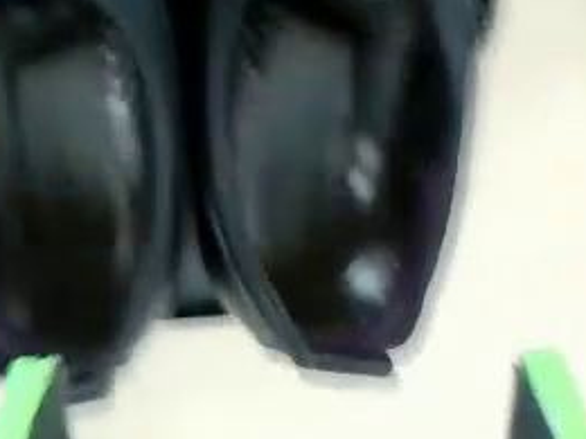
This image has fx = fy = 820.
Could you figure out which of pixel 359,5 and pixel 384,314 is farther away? Pixel 384,314.
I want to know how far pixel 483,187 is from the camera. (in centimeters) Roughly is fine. ~36 centimeters.
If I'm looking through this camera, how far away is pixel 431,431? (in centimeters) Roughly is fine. ~37 centimeters.
